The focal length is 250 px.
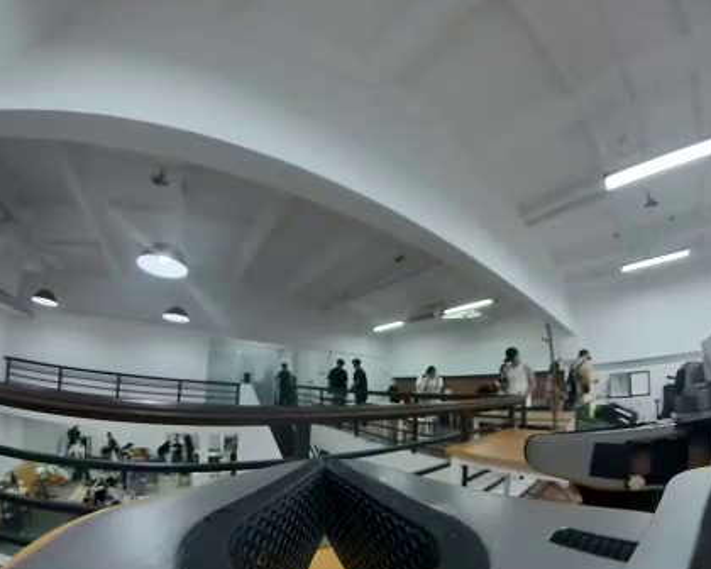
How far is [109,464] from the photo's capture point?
1.543 ft

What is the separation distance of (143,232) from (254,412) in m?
4.202

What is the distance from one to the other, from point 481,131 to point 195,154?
2.800 meters

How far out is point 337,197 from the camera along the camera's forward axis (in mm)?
1454

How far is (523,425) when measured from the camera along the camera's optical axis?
2.163 m

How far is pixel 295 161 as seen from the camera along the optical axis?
124.3cm

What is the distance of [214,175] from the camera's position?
2774mm

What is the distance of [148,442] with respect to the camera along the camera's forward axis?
3.913 metres

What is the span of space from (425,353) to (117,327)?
7.390 m

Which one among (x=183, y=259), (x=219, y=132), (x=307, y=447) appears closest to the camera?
(x=307, y=447)

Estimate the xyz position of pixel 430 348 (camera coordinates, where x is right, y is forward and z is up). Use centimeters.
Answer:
(199.3, 652.4, -160.6)

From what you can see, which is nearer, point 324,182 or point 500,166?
point 324,182

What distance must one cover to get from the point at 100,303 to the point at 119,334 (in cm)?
76.4

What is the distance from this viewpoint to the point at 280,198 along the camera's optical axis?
3294 millimetres

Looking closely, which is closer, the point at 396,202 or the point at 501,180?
the point at 396,202

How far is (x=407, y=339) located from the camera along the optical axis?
7.001 m

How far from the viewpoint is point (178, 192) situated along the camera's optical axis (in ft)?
9.371

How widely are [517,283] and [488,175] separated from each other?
4.764 ft

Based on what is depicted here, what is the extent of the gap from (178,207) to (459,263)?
353.5 cm

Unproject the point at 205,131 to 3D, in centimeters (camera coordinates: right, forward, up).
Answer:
(-64.3, 99.9, 72.7)

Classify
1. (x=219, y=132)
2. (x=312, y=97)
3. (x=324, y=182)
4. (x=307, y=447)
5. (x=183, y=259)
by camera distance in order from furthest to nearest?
1. (x=183, y=259)
2. (x=312, y=97)
3. (x=324, y=182)
4. (x=219, y=132)
5. (x=307, y=447)

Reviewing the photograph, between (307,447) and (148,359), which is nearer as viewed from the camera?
(307,447)

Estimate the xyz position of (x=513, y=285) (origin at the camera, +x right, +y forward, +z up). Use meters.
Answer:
(1.632, 2.525, 0.038)
